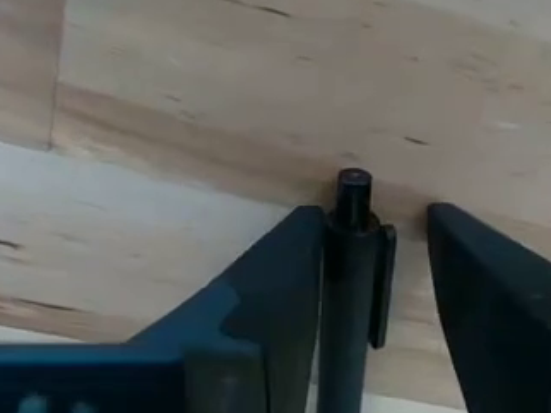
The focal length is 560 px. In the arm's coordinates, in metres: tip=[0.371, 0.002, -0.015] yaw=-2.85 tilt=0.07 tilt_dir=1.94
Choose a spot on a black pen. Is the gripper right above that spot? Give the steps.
Black pen: pixel (349, 285)
Spot straight below the gripper: (382, 224)
Error right in the picture ≈ -0.007 m
Error up in the picture ≈ -0.003 m
Picture right, in the arm's axes = (cos(yaw), sin(yaw)) = (cos(-2.85), sin(-2.85)) = (-0.958, -0.287)
Picture up, in the arm's axes = (-sin(yaw), cos(yaw)) = (0.287, -0.958)
Move = error right * picture right + error up * picture up = -0.007 * (-0.958, -0.287) + (-0.003) * (0.287, -0.958) = (0.006, 0.005) m
Target = tip + move = (0.371, 0.002) + (0.006, 0.005) = (0.377, 0.007) m
Distance to move = sqrt(0.006^2 + 0.005^2) = 0.008 m
Lined up (within 0.02 m)? 0.008 < 0.02, so yes
